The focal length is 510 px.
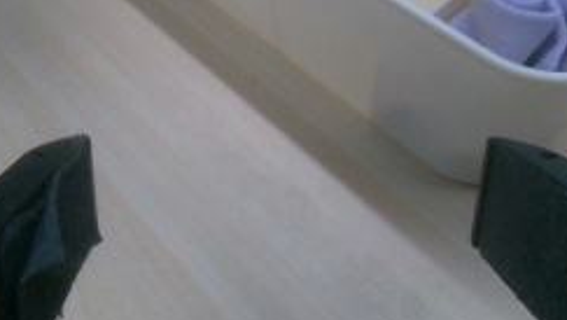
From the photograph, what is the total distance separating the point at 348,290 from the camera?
7.37 inches

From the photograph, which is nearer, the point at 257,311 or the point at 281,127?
the point at 257,311

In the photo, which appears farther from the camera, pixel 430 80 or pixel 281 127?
pixel 281 127

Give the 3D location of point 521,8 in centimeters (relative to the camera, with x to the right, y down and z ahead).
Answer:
(6.8, -4.4, 15.0)

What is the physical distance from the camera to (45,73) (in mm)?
237

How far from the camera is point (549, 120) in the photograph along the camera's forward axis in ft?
0.508

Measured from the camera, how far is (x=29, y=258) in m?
0.070

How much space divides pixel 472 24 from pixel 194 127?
0.117m

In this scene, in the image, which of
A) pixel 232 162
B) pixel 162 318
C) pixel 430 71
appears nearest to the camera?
pixel 430 71

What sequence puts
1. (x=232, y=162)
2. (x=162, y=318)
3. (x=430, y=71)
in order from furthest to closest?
1. (x=232, y=162)
2. (x=162, y=318)
3. (x=430, y=71)

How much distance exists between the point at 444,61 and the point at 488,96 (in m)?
0.016

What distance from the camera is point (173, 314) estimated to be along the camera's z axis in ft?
0.602

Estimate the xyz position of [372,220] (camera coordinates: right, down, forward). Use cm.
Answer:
(3.3, 2.3, 20.0)

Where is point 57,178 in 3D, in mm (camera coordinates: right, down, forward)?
(-37, 3, 79)

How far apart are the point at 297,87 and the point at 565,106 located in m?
0.111

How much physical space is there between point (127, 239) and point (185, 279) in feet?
0.096

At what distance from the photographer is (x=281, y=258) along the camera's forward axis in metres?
0.193

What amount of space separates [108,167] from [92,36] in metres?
0.079

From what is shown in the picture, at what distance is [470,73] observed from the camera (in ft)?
0.483

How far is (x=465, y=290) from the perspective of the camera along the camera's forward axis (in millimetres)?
187

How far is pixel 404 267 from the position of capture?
0.627 ft

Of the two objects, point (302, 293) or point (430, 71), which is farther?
point (302, 293)

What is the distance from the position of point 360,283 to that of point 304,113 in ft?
0.250
